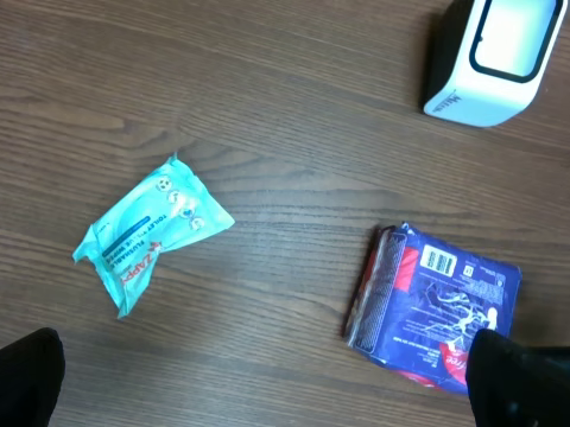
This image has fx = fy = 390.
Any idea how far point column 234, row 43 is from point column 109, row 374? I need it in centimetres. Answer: About 32.9 centimetres apart.
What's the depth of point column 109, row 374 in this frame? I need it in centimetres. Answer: About 32.3 centimetres.
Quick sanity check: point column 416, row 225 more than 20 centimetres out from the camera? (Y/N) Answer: Y
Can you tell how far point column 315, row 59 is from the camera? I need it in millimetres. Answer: I'd say 396 millimetres.
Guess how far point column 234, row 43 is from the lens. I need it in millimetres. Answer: The camera is 377 millimetres from point column 234, row 43.
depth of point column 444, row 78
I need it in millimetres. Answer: 373 millimetres or so.
